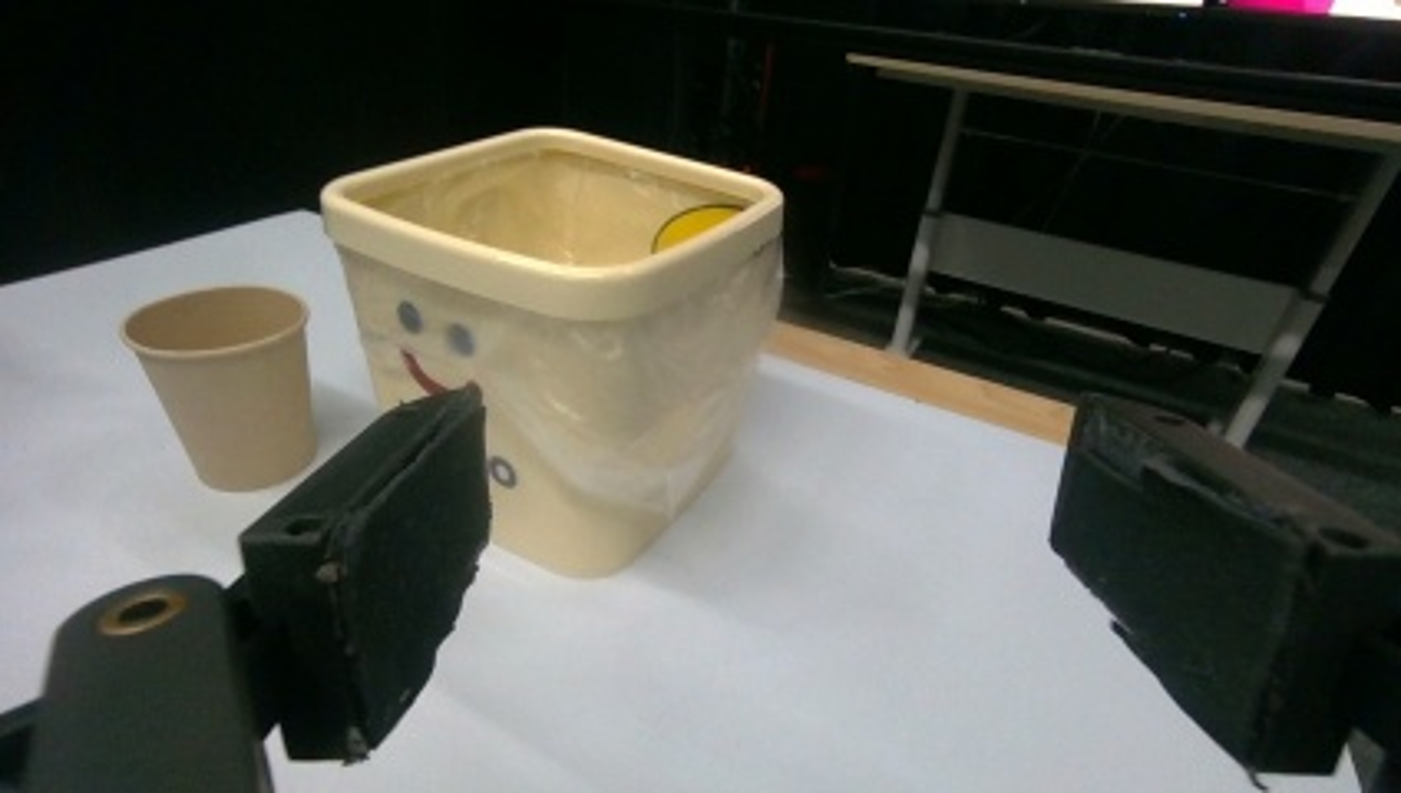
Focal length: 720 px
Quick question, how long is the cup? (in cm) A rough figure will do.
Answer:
10 cm
